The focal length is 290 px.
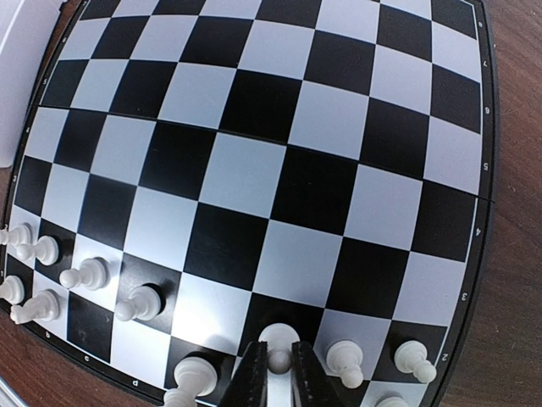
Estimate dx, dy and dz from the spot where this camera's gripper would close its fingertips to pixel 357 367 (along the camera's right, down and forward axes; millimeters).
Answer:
(30, 10, 3)

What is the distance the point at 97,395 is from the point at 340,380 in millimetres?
151

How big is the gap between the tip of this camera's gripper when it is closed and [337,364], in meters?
0.031

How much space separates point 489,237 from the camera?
0.372 feet

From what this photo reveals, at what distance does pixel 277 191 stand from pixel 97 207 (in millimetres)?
88

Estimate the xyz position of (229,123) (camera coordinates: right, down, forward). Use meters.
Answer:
(-0.020, -0.034, 0.123)

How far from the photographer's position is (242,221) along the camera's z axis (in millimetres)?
119

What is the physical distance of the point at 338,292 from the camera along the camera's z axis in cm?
11.5

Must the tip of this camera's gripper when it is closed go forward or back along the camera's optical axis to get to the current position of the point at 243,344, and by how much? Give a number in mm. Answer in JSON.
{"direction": "forward", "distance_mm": 22}

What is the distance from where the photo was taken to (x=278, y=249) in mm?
117

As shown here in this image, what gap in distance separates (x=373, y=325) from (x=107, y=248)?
0.128 m

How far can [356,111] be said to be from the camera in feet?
0.398

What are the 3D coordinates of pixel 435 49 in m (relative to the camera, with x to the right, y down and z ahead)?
(0.086, -0.081, 0.123)

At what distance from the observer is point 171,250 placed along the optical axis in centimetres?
11.9

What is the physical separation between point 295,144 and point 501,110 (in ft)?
0.450

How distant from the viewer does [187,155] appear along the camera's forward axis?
12.3 centimetres

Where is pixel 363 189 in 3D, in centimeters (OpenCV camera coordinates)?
(3.8, -0.5, 11.8)

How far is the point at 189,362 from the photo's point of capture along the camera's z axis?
110 millimetres

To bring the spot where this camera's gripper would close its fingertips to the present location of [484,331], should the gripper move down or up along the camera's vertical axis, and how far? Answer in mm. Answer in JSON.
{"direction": "down", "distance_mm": 21}

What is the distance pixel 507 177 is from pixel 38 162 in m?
0.276

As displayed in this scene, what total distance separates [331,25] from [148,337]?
177 millimetres

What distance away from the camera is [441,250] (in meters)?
0.115
